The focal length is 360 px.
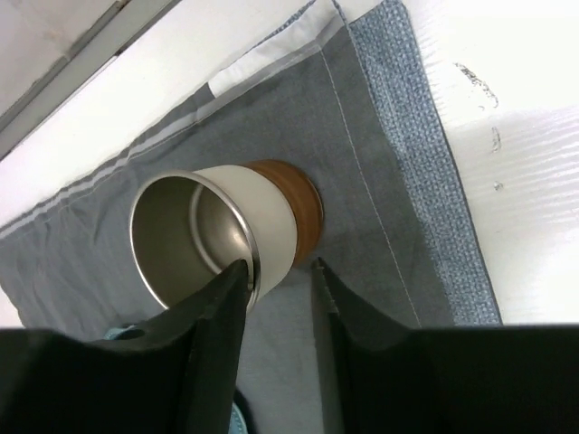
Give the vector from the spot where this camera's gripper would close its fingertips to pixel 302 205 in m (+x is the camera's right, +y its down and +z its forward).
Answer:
(0.011, -0.027, 0.039)

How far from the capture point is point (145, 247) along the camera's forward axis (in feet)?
0.595

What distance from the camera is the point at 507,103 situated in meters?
0.161

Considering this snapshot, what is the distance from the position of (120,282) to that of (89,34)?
0.698ft

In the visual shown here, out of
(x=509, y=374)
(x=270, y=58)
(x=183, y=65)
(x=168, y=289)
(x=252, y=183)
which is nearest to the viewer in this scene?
(x=509, y=374)

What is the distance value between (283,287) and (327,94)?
0.417ft

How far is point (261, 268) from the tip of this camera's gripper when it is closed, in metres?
0.007

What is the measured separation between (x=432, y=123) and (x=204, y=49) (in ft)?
0.496

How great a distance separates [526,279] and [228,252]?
0.156 m

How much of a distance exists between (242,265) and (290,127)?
103 mm

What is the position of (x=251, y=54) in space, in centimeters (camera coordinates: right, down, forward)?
(-2.3, -9.8, 21.0)

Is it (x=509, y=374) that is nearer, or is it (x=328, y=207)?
(x=509, y=374)

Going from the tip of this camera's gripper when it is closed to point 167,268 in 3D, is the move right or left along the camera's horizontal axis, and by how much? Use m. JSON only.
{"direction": "left", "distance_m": 0.060}

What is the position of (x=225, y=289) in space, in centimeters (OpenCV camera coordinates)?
(-2.0, 2.1, 10.8)

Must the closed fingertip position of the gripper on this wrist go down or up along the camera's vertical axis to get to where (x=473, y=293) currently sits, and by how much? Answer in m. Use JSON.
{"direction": "down", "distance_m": 0.020}

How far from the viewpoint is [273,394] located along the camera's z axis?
0.905 ft

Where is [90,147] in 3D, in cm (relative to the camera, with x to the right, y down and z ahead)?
(-17.8, -6.3, 31.3)

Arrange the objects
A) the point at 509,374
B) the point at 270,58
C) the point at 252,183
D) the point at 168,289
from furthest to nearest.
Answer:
the point at 270,58 → the point at 168,289 → the point at 252,183 → the point at 509,374

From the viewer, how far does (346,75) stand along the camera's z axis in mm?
188

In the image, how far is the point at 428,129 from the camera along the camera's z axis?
178 mm

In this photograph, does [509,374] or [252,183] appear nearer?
[509,374]

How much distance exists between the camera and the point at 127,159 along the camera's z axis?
0.289 m

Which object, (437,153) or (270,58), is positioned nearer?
(437,153)

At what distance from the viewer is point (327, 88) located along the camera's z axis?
195 mm

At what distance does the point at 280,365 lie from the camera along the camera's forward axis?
264 mm

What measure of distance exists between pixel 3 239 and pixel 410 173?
0.487m

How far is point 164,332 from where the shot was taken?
0.076 m
